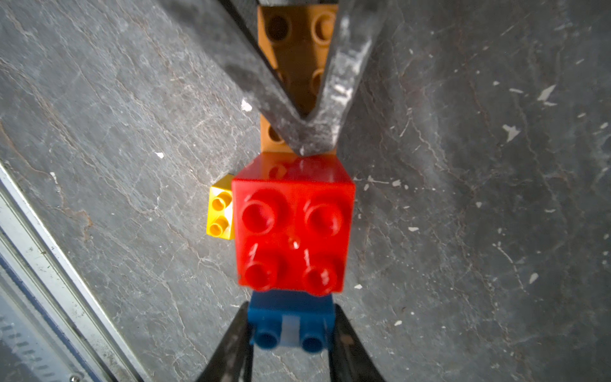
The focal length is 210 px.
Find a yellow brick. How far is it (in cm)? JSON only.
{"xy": [219, 227], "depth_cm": 13.6}
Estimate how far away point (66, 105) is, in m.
0.149
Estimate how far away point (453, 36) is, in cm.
12.1
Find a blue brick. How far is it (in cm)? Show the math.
Location: (291, 319)
Opposite edges: (248, 317), (334, 324)
Span in the image = √((334 − 248)² + (324 − 317)²) = 86 px
Actual span ≈ 3.2 cm
Depth = focal length × actual span ÷ span in the image = 210 × 3.2 ÷ 86 = 7.8 cm
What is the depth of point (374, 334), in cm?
19.1
